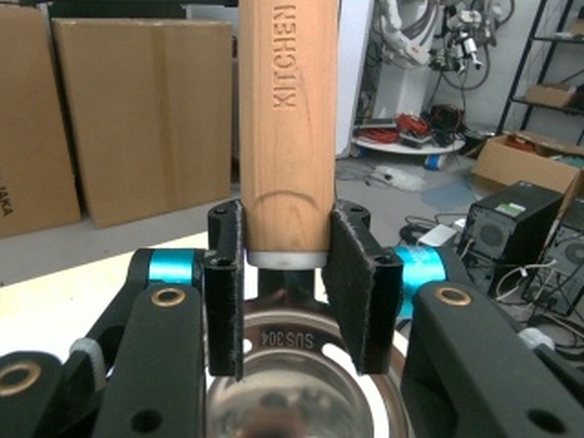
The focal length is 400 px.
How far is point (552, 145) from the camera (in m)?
2.25
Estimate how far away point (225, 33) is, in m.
1.82
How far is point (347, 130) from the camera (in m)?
2.47
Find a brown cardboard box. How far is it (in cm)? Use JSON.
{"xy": [146, 68], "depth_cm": 169.9}
